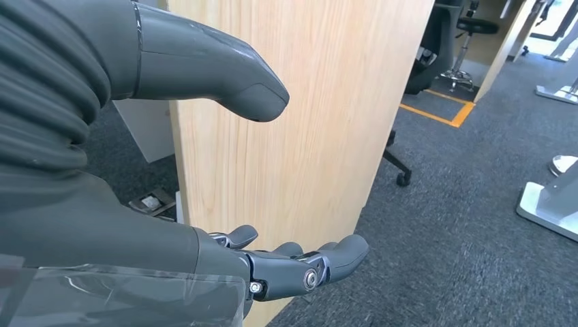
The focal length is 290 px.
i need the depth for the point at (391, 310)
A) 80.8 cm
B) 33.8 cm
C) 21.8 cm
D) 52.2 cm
A
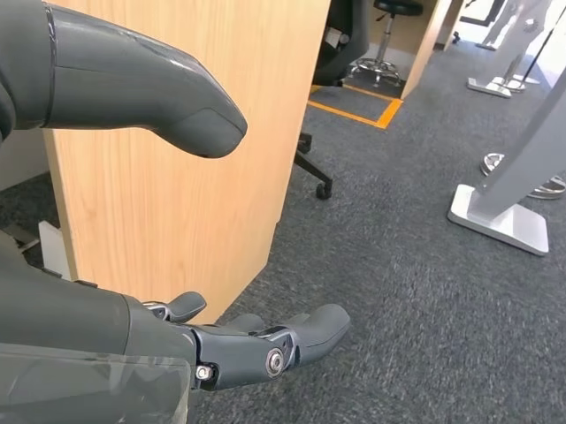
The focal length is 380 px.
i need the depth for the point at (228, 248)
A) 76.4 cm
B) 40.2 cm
A
